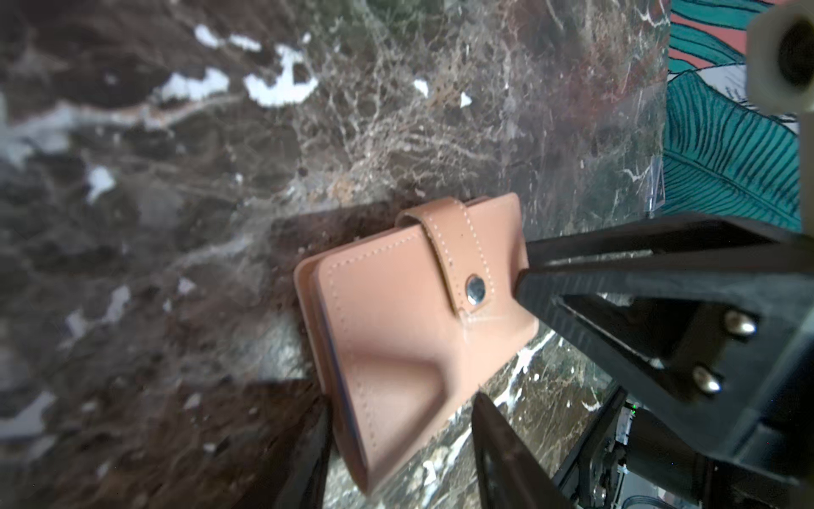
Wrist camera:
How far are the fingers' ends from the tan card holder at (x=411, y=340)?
2.5 centimeters.
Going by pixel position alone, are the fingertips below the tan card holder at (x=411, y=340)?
Yes.
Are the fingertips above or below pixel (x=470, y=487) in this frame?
Above.
